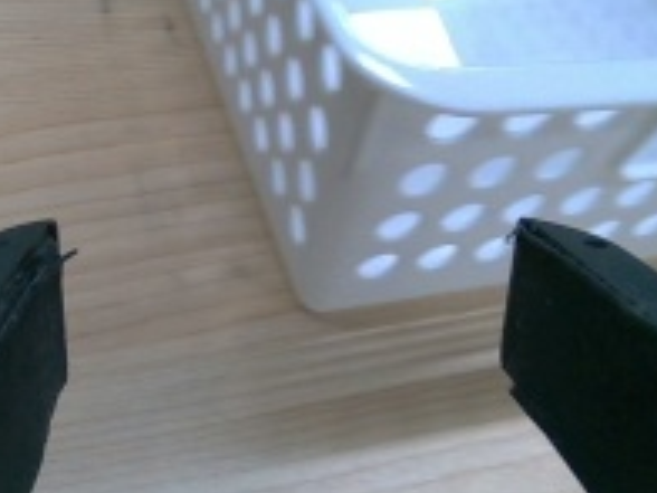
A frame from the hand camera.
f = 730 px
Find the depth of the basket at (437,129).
Approx. 5.1 inches
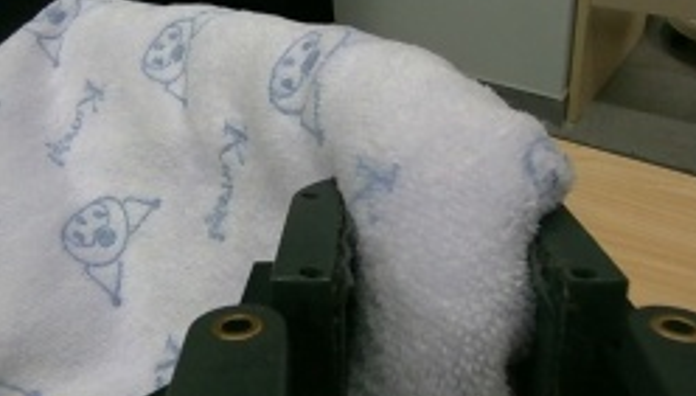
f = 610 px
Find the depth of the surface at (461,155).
Approx. 3.5 inches
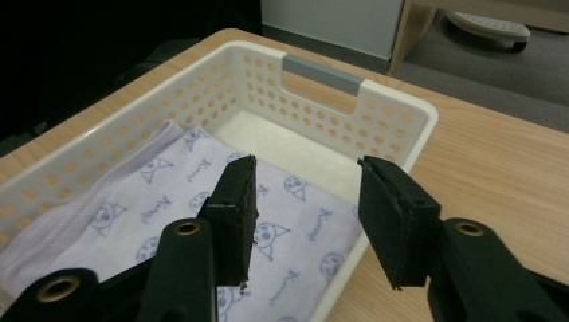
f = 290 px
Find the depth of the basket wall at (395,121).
Approx. 9.2 inches
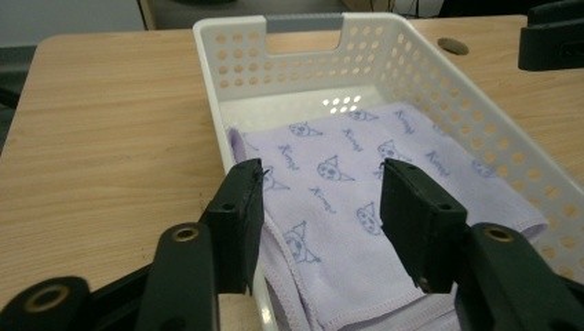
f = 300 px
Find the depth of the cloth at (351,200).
Approx. 8.5 inches
